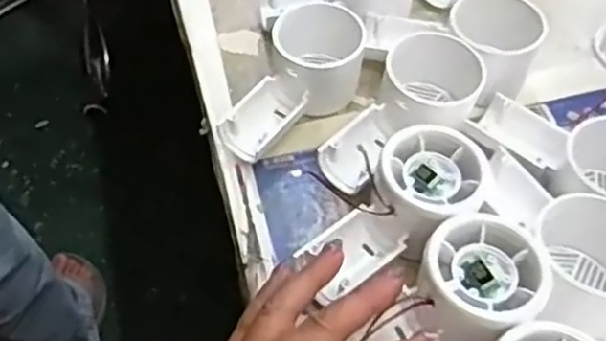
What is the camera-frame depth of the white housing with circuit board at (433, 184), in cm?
39.2
